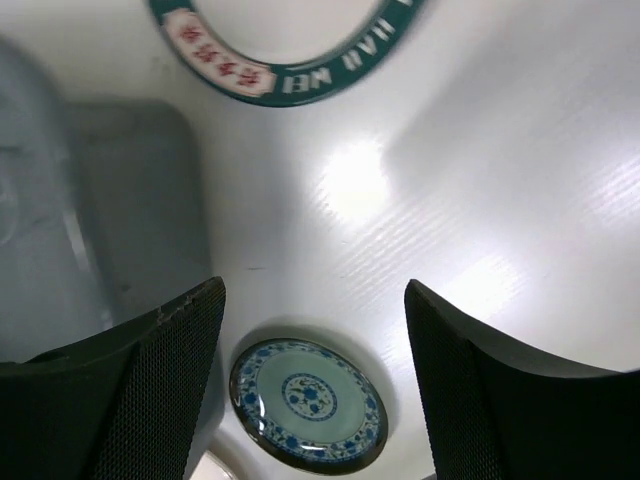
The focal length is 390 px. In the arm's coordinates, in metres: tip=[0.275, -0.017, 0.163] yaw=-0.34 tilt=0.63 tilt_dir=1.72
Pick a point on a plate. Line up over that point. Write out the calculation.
Plate: at (305, 404)
Where the gripper would land: (388, 202)
Gap right in the picture ≈ -0.068 m
Gap up in the picture ≈ -0.199 m
Picture right, in the arm's axes = (cos(yaw), sin(yaw)) = (cos(-0.34), sin(-0.34)) = (0.943, -0.333)
Picture up, in the arm's axes = (-sin(yaw), cos(yaw)) = (0.333, 0.943)
Move = gap right × picture right + gap up × picture up = -0.068 × (0.943, -0.333) + (-0.199) × (0.333, 0.943) = (-0.130, -0.165) m
Goal = tip + move = (0.275, -0.017) + (-0.130, -0.165) = (0.145, -0.182) m
Distance to move = √((-0.130)² + (-0.165)²) = 0.210 m
Lined up before moving (within 0.02 m)? 0.210 ≥ 0.02, so no
